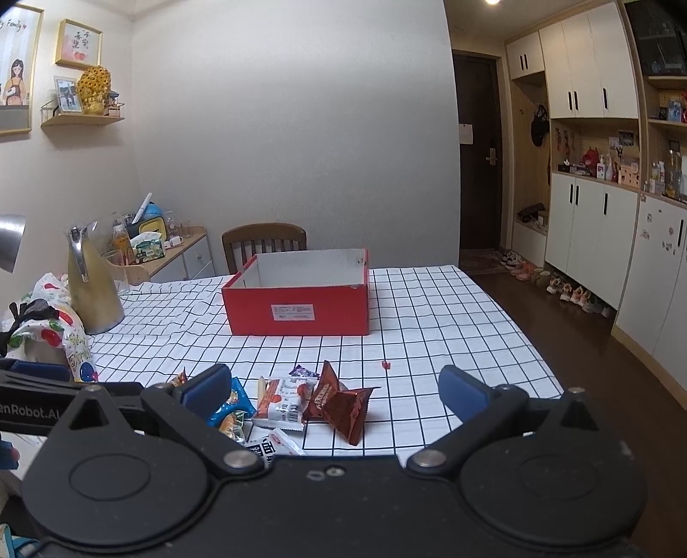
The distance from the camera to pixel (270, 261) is 76.3 cm.
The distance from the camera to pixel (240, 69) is 116.4 cm.
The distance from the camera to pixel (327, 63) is 116.9 cm.
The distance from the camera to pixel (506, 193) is 282.0 cm.
